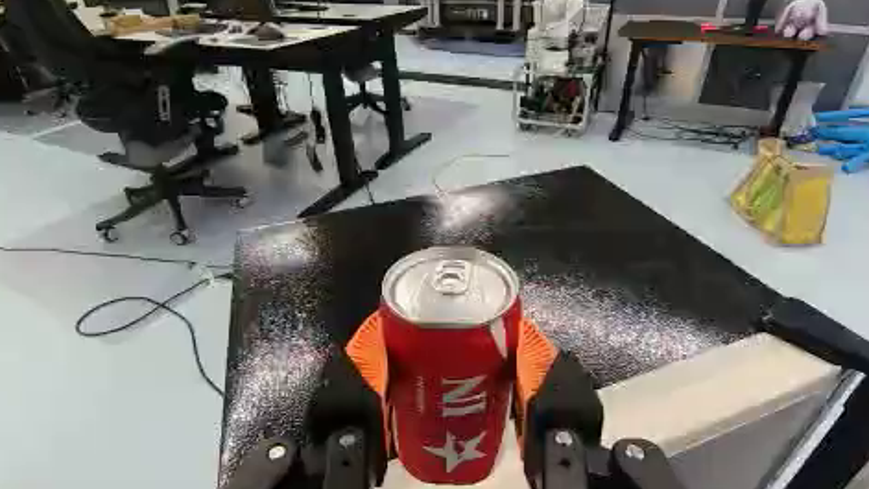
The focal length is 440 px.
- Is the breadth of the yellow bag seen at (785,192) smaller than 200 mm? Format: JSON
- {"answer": false}
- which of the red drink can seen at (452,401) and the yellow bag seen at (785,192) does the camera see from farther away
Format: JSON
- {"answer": "yellow bag"}
